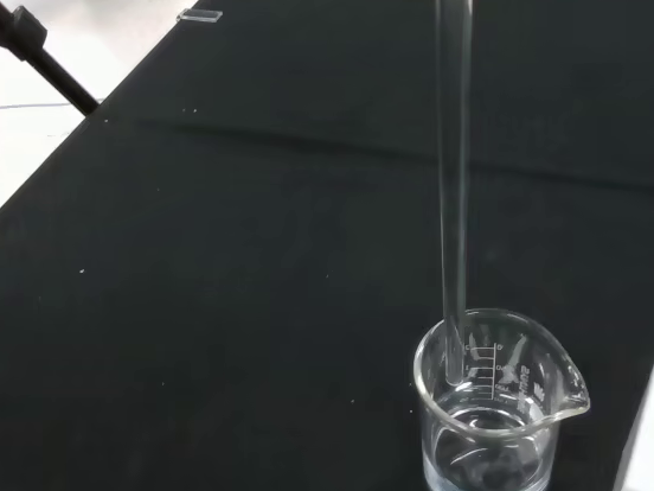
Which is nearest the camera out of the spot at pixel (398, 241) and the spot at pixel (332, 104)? spot at pixel (398, 241)
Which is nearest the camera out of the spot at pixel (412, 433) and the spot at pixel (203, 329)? spot at pixel (412, 433)
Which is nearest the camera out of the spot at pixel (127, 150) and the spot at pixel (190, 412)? spot at pixel (190, 412)
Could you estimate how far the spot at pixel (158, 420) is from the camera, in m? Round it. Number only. 0.44
